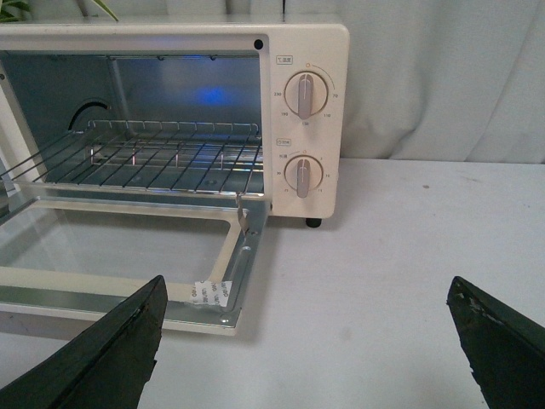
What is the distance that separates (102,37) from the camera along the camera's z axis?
27.1cm

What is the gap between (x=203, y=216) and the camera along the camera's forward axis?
12.88 inches

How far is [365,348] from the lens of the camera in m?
0.249

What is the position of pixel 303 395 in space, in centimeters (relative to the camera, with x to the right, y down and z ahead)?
(2.0, 12.1, 21.9)

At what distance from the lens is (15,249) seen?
345 millimetres

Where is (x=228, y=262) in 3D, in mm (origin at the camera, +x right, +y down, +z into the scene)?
(-35, 42, 269)

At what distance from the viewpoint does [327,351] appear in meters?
0.247

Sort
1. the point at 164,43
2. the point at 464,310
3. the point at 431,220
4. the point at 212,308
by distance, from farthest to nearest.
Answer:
the point at 431,220 → the point at 164,43 → the point at 212,308 → the point at 464,310

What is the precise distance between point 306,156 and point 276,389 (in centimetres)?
18.9

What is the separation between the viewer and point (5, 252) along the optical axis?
340 millimetres

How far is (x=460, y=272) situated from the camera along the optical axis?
0.319 metres

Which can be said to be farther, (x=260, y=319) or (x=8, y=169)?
(x=8, y=169)

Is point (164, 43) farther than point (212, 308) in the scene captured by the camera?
Yes

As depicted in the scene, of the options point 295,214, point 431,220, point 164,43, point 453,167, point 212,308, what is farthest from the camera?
point 453,167

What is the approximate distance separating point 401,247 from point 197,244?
211 mm

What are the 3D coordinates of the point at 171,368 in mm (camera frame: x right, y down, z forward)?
(-70, 111, 234)

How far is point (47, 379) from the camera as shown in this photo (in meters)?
0.061

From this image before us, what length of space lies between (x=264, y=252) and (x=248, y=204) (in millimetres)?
51

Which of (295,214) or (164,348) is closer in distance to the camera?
(164,348)

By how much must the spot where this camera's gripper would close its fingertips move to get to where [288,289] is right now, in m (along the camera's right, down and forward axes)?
(0.006, 0.049, 0.199)

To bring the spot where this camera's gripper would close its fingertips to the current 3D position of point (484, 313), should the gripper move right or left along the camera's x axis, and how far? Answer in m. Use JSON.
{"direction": "right", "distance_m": 0.044}

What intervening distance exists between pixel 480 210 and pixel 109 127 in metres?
0.506

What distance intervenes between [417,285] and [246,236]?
0.525 ft

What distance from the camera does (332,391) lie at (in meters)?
0.221

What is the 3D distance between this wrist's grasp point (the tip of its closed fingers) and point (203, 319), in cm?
13.8

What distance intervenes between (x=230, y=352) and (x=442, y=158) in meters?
0.442

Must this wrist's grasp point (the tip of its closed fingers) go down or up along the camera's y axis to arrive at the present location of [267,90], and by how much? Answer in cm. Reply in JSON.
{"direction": "up", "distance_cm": 12.1}
